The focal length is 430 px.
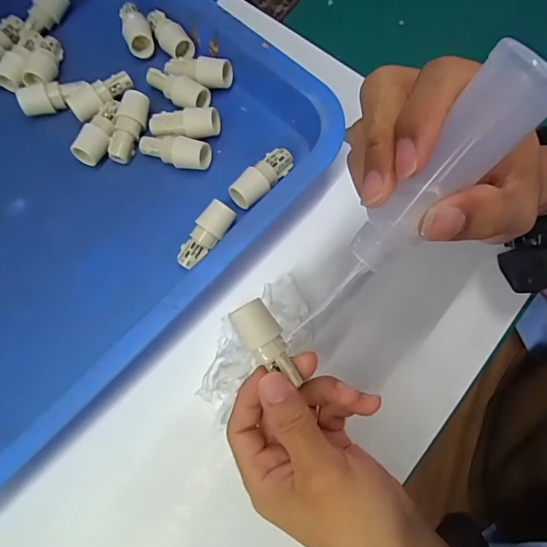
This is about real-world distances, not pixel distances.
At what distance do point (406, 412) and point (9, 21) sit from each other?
18.29 inches

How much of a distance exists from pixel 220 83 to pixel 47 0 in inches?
6.95

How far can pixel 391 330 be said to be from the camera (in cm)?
31.3

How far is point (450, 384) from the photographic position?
0.297 meters

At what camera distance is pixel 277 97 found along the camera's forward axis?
0.338 m

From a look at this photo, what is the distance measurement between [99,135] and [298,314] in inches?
8.05

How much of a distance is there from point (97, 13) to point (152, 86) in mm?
114

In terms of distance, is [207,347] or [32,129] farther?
[32,129]

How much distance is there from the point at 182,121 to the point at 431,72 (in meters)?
0.223

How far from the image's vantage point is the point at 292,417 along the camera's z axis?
0.698 feet

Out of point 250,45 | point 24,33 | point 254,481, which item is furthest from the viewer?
point 24,33

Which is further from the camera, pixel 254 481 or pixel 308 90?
pixel 308 90

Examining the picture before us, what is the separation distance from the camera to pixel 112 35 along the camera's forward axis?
1.254ft

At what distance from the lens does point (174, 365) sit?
0.315 meters

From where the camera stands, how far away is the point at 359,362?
312mm

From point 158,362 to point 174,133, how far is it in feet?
0.577

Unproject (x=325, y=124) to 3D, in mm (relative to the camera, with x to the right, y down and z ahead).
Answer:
(36, -103, 300)

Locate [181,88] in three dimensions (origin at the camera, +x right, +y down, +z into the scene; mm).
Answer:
(-72, -145, 346)

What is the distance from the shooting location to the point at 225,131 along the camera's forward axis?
0.349m

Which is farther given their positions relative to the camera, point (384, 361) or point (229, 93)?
point (229, 93)

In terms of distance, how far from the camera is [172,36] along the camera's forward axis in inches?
14.25

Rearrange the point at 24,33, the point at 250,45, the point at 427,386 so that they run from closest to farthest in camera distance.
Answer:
1. the point at 427,386
2. the point at 250,45
3. the point at 24,33

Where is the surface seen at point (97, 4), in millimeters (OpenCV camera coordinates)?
(-161, -246, 411)
